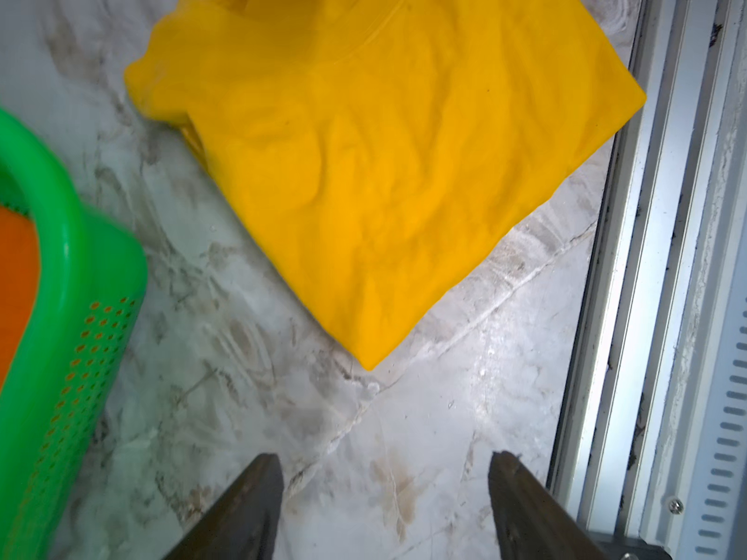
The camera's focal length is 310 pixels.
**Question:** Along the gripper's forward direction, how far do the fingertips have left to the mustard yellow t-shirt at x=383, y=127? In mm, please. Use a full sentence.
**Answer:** The approach depth from the fingertips to the mustard yellow t-shirt at x=383, y=127 is about 171 mm.

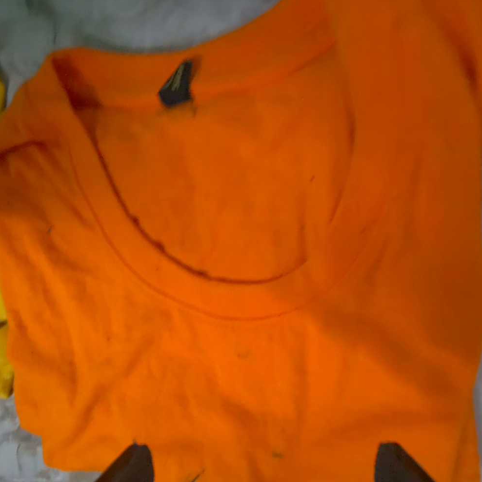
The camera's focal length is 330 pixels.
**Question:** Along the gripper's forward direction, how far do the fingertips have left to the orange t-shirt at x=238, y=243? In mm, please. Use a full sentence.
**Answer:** The approach depth from the fingertips to the orange t-shirt at x=238, y=243 is about 76 mm.

